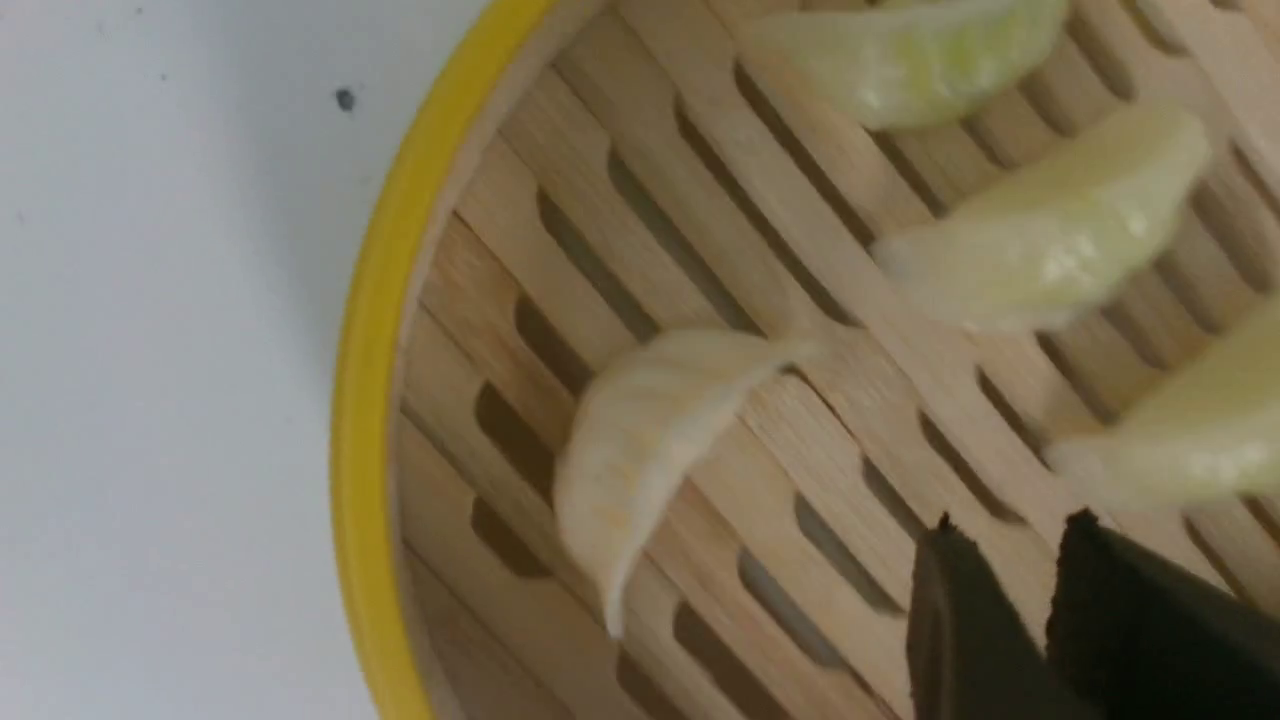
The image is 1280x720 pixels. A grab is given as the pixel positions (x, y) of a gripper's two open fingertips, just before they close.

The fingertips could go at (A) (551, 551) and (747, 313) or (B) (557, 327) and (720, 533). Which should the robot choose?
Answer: B

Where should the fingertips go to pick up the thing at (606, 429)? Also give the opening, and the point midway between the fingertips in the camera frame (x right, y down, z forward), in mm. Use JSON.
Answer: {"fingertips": [[503, 397], [721, 519]], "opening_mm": 44, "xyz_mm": [-8, 14, 156]}

